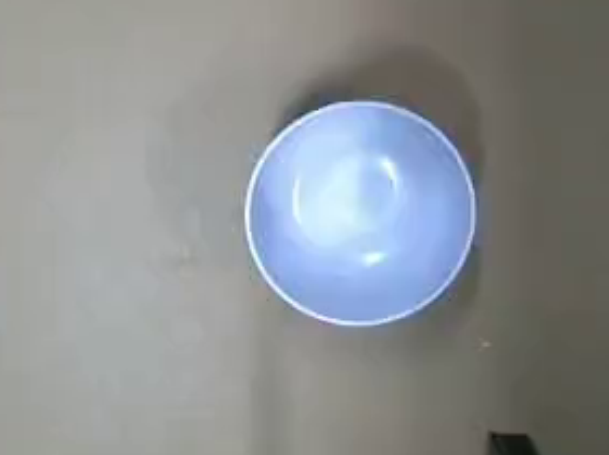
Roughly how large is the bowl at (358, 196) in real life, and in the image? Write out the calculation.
Actual size ≈ 13.7 cm
Opposite edges: (245, 214), (475, 214)
Size in the image = 475 − 245 = 230 px
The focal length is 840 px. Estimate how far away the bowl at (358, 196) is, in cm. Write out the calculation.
Distance from the camera = focal length × actual size ÷ size in the image = 840 × 13.7 ÷ 230 = 50.0 cm
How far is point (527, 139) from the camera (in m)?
0.533
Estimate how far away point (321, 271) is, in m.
0.522
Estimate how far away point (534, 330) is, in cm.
55.5
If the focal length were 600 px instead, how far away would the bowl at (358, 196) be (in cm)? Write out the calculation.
Distance from the camera = focal length × actual size ÷ size in the image = 600 × 13.7 ÷ 230 = 35.7 cm
